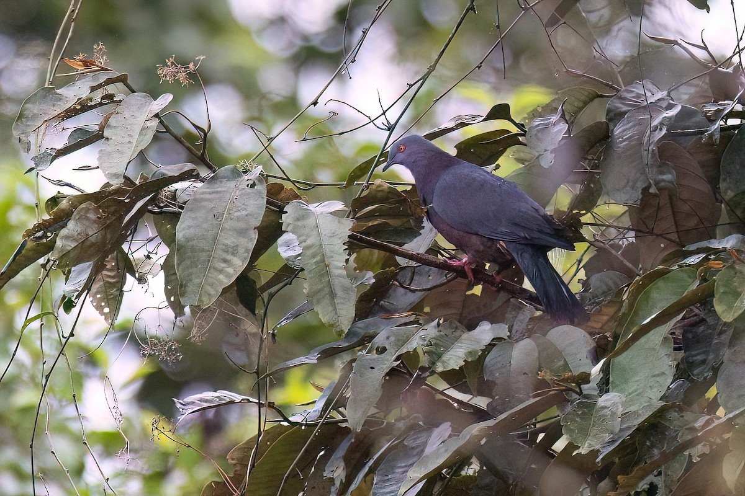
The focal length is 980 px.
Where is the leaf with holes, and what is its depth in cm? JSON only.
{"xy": [217, 234], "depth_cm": 108.3}
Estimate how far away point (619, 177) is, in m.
1.328
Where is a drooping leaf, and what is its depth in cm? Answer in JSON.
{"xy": [346, 343], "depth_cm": 127.8}
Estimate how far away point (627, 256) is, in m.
1.472
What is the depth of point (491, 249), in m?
1.600
